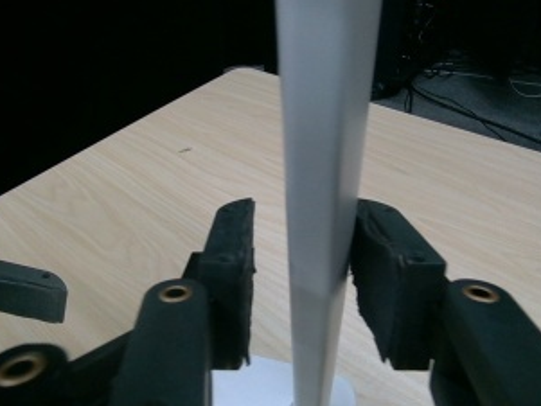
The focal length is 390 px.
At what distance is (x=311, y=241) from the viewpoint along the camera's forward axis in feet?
0.257

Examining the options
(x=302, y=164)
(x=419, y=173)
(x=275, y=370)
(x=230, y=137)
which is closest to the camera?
(x=302, y=164)

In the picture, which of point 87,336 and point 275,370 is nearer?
point 275,370

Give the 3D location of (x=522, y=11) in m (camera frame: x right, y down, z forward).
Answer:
(1.000, -0.761, 1.546)

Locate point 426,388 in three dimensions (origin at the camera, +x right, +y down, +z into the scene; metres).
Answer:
(0.100, 0.119, 0.248)

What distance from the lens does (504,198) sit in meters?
0.373

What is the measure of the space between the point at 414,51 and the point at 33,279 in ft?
6.318

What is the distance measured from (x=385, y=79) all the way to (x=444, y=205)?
4.876ft

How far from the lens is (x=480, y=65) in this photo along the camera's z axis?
1.805 meters

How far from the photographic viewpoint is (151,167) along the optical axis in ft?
1.459

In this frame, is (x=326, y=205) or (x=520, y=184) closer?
(x=326, y=205)

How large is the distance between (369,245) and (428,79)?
1.991 metres

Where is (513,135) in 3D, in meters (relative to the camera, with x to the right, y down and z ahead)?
(0.922, -0.257, 1.481)

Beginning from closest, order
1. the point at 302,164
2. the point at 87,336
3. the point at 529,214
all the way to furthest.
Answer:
1. the point at 302,164
2. the point at 87,336
3. the point at 529,214

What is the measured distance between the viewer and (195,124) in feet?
1.674

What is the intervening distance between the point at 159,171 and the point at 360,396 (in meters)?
0.308

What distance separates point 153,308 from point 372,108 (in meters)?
0.490

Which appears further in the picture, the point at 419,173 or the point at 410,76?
the point at 410,76

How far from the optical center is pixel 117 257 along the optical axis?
1.140 ft

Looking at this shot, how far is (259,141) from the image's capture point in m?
0.472

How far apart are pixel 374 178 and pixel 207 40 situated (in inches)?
47.04

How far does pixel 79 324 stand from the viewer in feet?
0.983

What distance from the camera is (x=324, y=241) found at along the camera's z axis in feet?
0.260
